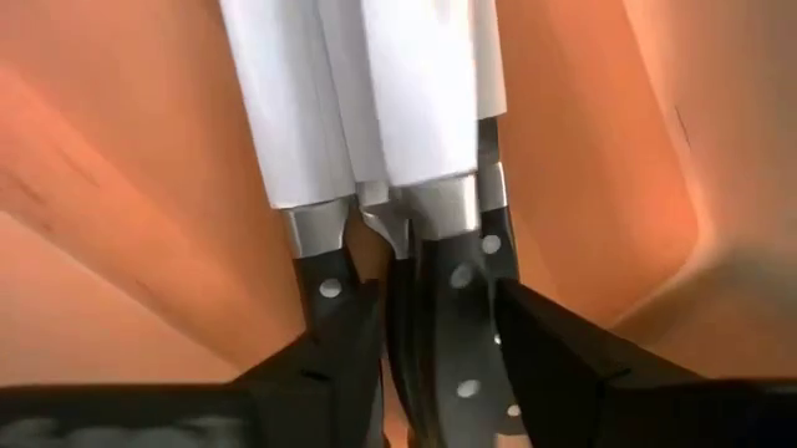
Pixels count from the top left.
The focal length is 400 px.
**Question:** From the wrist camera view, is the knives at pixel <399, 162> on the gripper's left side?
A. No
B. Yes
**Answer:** B.

